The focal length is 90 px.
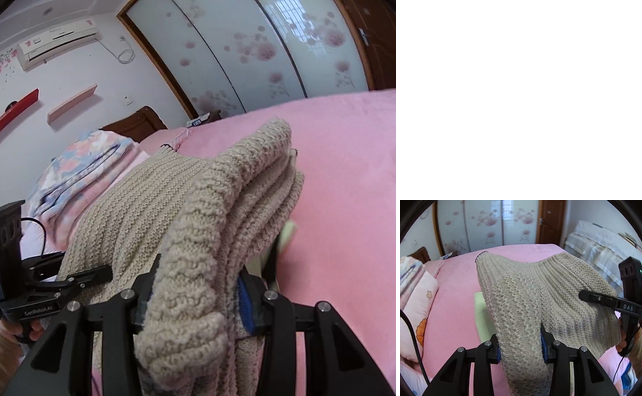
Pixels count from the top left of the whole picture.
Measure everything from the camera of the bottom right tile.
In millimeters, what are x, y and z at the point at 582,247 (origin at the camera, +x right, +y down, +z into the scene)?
(1073, -954, 1149)

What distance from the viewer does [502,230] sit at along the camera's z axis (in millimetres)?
1379

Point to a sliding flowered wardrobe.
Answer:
(493,224)

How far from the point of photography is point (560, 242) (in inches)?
89.59

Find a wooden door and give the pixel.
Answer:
[551,221]

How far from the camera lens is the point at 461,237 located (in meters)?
1.200

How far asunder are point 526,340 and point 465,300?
0.525 m

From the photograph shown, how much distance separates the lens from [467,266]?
753mm

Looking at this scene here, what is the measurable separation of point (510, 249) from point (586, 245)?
126.4cm

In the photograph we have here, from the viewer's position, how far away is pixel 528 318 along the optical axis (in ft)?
0.258

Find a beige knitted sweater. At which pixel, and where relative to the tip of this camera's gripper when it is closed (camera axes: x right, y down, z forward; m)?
[536, 296], offset (0.016, -0.040, -0.038)

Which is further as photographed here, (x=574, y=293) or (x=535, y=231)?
(x=535, y=231)

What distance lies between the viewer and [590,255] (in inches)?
40.70

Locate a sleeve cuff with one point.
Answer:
(482,255)

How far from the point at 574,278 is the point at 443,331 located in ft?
1.866

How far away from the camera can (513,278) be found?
9.8 centimetres

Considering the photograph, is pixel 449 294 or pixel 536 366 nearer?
pixel 536 366

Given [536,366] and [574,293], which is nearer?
[536,366]

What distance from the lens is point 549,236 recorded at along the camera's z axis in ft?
7.026

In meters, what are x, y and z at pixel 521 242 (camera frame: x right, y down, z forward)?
(0.015, -1.256, 1.667)

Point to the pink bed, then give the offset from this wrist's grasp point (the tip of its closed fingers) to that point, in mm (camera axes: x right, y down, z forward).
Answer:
(453, 290), offset (-483, -118, 403)

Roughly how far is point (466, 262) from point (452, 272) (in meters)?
0.193
